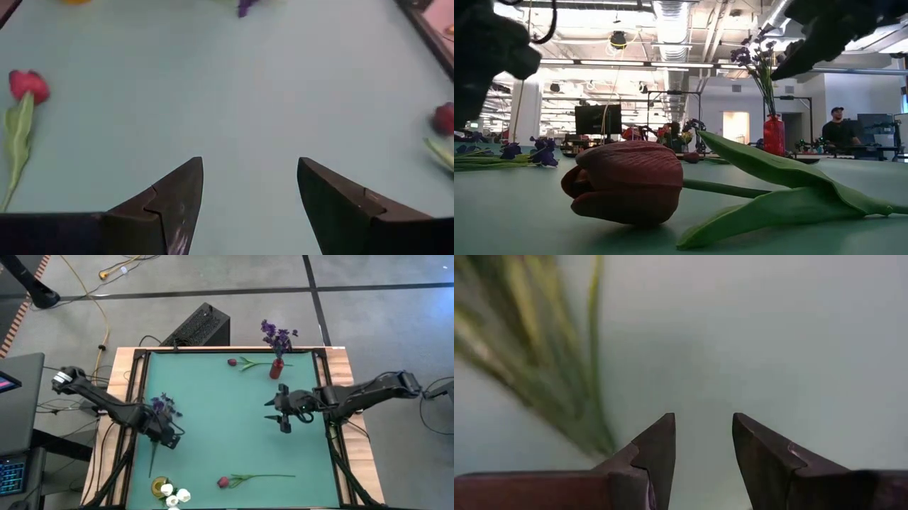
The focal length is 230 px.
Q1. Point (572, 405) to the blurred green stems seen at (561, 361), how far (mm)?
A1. 28

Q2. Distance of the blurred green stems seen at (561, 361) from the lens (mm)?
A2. 133

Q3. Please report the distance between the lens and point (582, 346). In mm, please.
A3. 135

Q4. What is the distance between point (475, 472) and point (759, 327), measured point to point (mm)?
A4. 204

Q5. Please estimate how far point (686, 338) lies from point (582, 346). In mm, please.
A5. 65

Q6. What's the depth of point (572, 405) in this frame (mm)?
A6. 142

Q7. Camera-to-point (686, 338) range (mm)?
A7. 151

